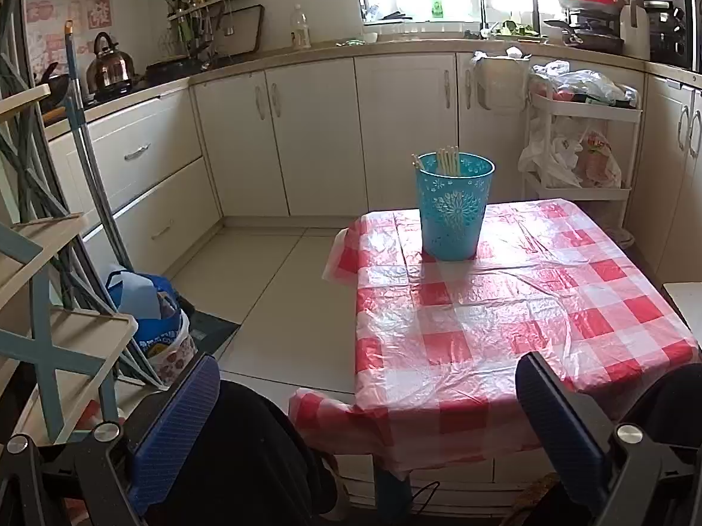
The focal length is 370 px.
When sorting by increasing size, is it an error if the turquoise cup comes later than the cup run white kitchen cabinets at pixel (320, 132)?
1: no 2: yes
=> 2
If a gripper is opened to exactly fit the turquoise cup and then used on the cup run white kitchen cabinets at pixel (320, 132), would the opening be too wide or too narrow?
1: too wide 2: too narrow
=> 2
